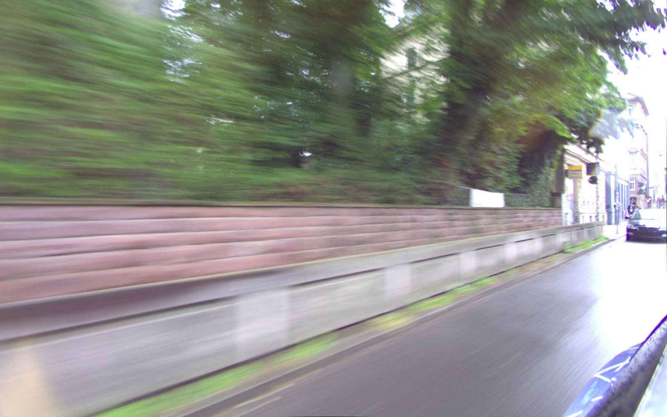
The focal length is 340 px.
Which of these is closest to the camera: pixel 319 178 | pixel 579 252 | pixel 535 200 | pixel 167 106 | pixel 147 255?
pixel 147 255

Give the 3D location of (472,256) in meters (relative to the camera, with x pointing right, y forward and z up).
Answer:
(2.58, 6.21, -0.90)

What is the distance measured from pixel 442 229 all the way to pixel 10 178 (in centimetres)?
869

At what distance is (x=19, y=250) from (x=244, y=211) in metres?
2.55

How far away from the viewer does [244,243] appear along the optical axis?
5209 millimetres

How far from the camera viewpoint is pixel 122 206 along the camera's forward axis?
4.09 m

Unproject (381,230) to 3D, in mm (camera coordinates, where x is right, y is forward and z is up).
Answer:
(1144, 7573, -548)

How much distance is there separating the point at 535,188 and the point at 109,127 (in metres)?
17.4

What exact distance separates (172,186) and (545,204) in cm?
1813

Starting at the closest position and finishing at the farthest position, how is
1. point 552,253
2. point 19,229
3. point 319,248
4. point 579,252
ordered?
point 19,229
point 319,248
point 552,253
point 579,252

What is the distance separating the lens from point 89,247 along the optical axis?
387cm

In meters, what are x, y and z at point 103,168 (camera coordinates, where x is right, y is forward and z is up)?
(-3.26, 4.96, 0.50)

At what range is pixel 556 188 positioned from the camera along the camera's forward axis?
63.6 ft

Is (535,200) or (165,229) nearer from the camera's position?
(165,229)

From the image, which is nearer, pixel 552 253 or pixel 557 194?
pixel 552 253

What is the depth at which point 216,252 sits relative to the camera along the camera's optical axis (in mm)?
4886

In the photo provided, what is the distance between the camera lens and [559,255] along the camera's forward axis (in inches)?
385

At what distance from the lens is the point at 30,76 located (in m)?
3.84

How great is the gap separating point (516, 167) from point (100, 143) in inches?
692

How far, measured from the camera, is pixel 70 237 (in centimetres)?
374

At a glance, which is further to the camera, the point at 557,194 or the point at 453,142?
the point at 557,194

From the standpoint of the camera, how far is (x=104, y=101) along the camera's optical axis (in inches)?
171

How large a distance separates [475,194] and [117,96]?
10.6 m
